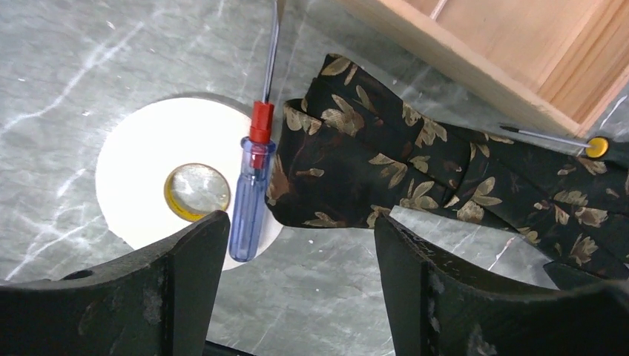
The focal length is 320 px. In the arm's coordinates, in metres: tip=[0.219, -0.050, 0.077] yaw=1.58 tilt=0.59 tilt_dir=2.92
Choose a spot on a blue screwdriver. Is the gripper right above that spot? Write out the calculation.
Blue screwdriver: pixel (258, 146)
Spot straight below the gripper: (289, 172)
Gap right in the picture ≈ -0.019 m
Gap up in the picture ≈ 0.024 m
Picture right, in the arm's axes = (cos(yaw), sin(yaw)) = (cos(1.58), sin(1.58)) = (-0.009, 1.000)
Picture up, in the arm's axes = (-sin(yaw), cos(yaw)) = (-1.000, -0.009)
Move = gap right * picture right + gap up * picture up = -0.019 * (-0.009, 1.000) + 0.024 * (-1.000, -0.009) = (-0.024, -0.019) m
Goal = tip + move = (0.219, -0.050) + (-0.024, -0.019) = (0.195, -0.069) m
Length of the move = sqrt((-0.024)^2 + (-0.019)^2) = 0.031 m
Lined up (within 0.02 m)? 0.031 >= 0.02, so no
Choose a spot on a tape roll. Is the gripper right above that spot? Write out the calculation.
Tape roll: pixel (184, 131)
Spot straight below the gripper: (289, 172)
Gap right in the picture ≈ -0.064 m
Gap up in the picture ≈ 0.031 m
Picture right, in the arm's axes = (cos(yaw), sin(yaw)) = (cos(1.58), sin(1.58)) = (-0.009, 1.000)
Picture up, in the arm's axes = (-sin(yaw), cos(yaw)) = (-1.000, -0.009)
Move = gap right * picture right + gap up * picture up = -0.064 * (-0.009, 1.000) + 0.031 * (-1.000, -0.009) = (-0.030, -0.064) m
Goal = tip + move = (0.219, -0.050) + (-0.030, -0.064) = (0.189, -0.114) m
Length of the move = sqrt((-0.030)^2 + (-0.064)^2) = 0.071 m
Lined up (within 0.02 m)? 0.071 >= 0.02, so no
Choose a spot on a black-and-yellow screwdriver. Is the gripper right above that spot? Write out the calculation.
Black-and-yellow screwdriver: pixel (604, 150)
Spot straight below the gripper: (289, 172)
Gap right in the picture ≈ 0.219 m
Gap up in the picture ≈ 0.015 m
Picture right, in the arm's axes = (cos(yaw), sin(yaw)) = (cos(1.58), sin(1.58)) = (-0.009, 1.000)
Picture up, in the arm's axes = (-sin(yaw), cos(yaw)) = (-1.000, -0.009)
Move = gap right * picture right + gap up * picture up = 0.219 * (-0.009, 1.000) + 0.015 * (-1.000, -0.009) = (-0.017, 0.219) m
Goal = tip + move = (0.219, -0.050) + (-0.017, 0.219) = (0.202, 0.169) m
Length of the move = sqrt((-0.017)^2 + 0.219^2) = 0.220 m
Lined up (within 0.02 m)? 0.220 >= 0.02, so no
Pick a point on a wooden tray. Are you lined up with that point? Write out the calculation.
Wooden tray: pixel (533, 52)
Spot straight below the gripper: (289, 172)
Gap right in the picture ≈ 0.159 m
Gap up in the picture ≈ 0.079 m
Picture right, in the arm's axes = (cos(yaw), sin(yaw)) = (cos(1.58), sin(1.58)) = (-0.009, 1.000)
Picture up, in the arm's axes = (-sin(yaw), cos(yaw)) = (-1.000, -0.009)
Move = gap right * picture right + gap up * picture up = 0.159 * (-0.009, 1.000) + 0.079 * (-1.000, -0.009) = (-0.080, 0.158) m
Goal = tip + move = (0.219, -0.050) + (-0.080, 0.158) = (0.139, 0.108) m
Length of the move = sqrt((-0.080)^2 + 0.158^2) = 0.177 m
Lined up (within 0.02 m)? 0.177 >= 0.02, so no
